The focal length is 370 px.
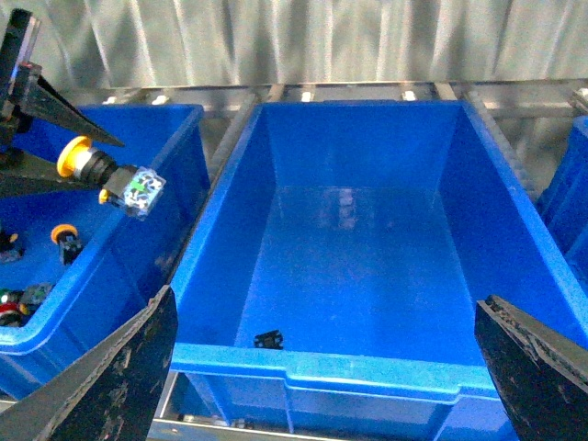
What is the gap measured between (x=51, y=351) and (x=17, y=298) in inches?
10.07

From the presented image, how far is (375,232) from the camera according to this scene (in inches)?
25.19

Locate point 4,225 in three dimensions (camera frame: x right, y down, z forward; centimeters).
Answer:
(-50.8, 0.1, 63.4)

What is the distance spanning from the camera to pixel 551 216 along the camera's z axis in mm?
563

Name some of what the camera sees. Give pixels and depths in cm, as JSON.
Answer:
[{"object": "large deep blue plastic box", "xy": [367, 372], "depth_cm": 25.8}]

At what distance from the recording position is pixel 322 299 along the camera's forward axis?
1.749ft

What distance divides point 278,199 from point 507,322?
653 mm

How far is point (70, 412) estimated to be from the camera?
0.061 metres

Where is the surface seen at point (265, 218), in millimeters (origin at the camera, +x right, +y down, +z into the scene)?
(-52, -12, 658)

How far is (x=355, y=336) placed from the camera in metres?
0.481

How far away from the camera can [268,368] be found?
10.57 inches

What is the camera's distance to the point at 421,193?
72.6cm

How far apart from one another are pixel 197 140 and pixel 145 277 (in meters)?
0.272

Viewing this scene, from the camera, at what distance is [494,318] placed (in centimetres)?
9.0

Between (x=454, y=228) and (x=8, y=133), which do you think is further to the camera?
(x=454, y=228)

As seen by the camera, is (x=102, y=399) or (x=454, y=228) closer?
(x=102, y=399)

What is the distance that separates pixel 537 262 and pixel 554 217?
0.277m

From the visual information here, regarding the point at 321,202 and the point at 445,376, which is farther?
the point at 321,202
